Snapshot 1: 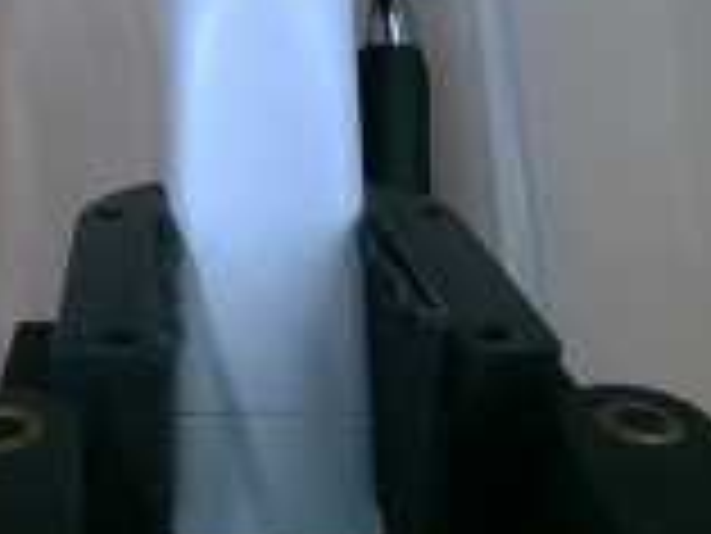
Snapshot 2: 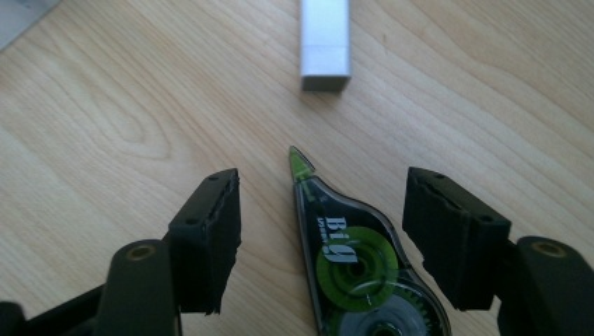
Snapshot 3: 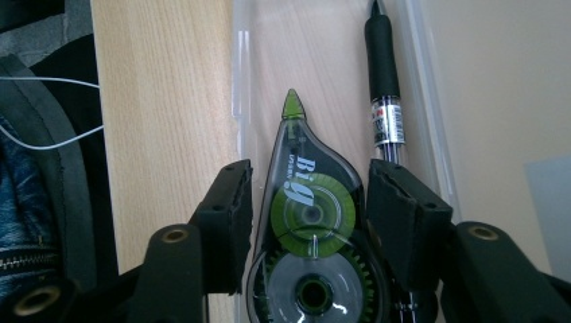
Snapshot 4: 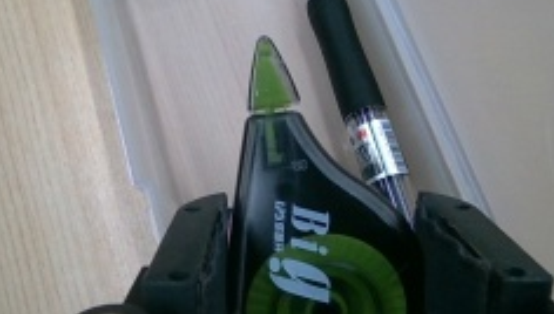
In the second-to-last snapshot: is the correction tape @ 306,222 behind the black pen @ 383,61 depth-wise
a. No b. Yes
a.

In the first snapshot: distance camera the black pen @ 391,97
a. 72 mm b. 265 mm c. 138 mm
c.

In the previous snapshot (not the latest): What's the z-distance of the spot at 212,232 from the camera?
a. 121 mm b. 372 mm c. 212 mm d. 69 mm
d.

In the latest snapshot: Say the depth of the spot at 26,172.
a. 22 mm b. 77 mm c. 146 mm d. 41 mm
c.

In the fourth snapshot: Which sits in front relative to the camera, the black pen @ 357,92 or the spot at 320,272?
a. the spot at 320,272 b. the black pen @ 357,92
a.

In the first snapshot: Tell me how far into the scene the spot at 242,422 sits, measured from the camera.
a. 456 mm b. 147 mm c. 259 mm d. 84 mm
d.

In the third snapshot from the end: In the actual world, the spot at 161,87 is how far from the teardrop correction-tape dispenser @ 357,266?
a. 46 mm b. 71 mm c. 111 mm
c.

